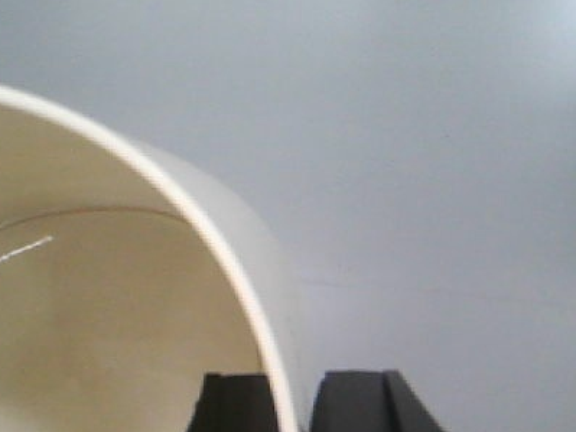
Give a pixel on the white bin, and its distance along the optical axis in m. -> <58, 383>, 0.18m
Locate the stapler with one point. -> stapler not visible
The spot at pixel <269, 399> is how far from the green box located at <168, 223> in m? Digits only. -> not in frame
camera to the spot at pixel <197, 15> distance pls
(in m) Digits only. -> 1.91
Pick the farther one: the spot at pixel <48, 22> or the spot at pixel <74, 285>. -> spot at pixel <48, 22>
